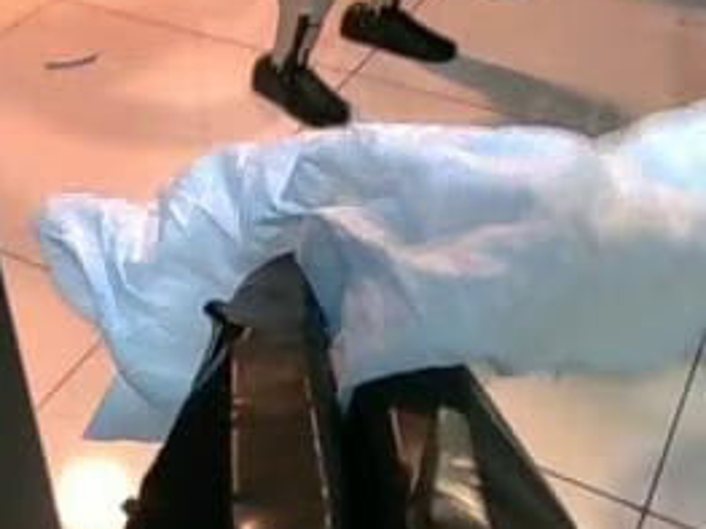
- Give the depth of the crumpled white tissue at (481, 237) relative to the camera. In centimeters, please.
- 8.5 cm
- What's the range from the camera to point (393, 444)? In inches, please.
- 3.0 in
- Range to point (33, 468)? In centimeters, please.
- 70.4 cm
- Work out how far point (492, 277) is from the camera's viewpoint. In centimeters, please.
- 8.2 cm
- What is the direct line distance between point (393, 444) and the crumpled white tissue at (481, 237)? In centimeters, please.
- 1.9 cm
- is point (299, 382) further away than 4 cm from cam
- yep
